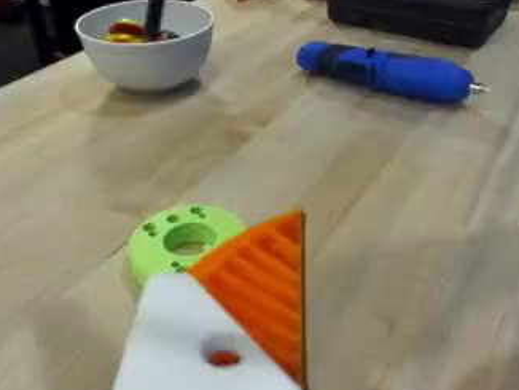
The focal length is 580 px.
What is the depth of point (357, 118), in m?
0.61
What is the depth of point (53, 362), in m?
0.35
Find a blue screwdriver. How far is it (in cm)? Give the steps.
Position in the image: (389, 70)
Edge pixels: (294, 59), (472, 86)
Apparent size = sqrt((472 - 294)**2 + (86 - 59)**2) = 180 px
True size ~ 20.9 cm
Distance from the camera = focal length * true size / apparent size = 580 * 20.9 / 180 = 67.3 cm
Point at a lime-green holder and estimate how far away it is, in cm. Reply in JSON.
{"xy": [182, 241], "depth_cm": 43.7}
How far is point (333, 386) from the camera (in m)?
0.34
